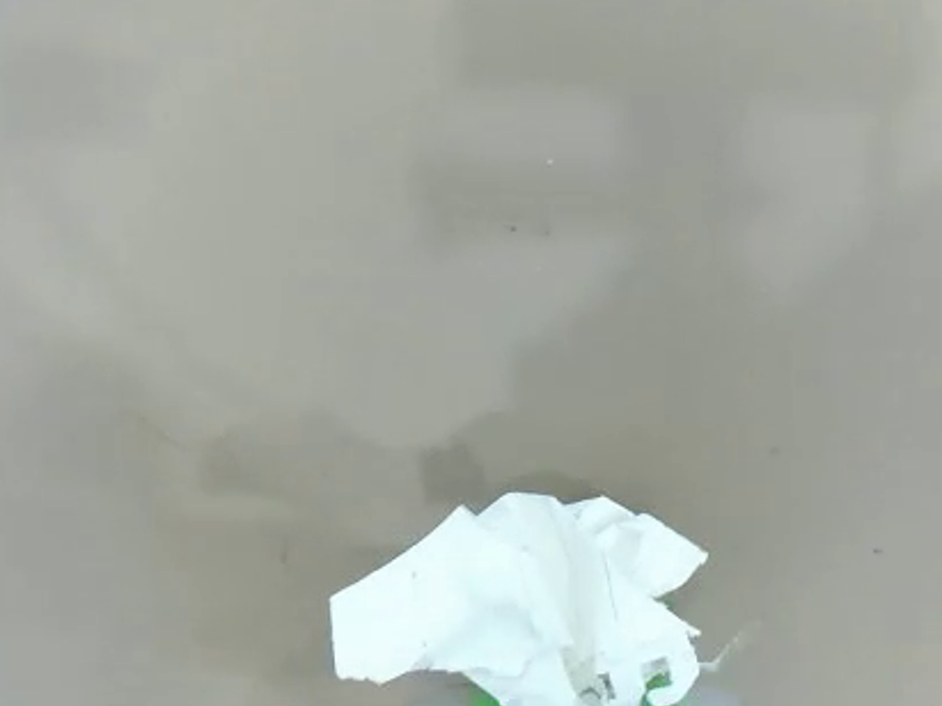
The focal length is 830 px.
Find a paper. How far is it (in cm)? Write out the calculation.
Position in the image: (528, 594)
Opposite edges: (410, 548), (674, 700)
Apparent size = √((674 − 410)² + (700 − 548)²) = 305 px
True size ≈ 4.6 cm
Distance = focal length × true size ÷ apparent size = 830 × 4.6 ÷ 305 = 12.5 cm
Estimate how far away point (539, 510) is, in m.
0.13
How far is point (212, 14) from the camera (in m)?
0.13
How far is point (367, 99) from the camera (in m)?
0.14
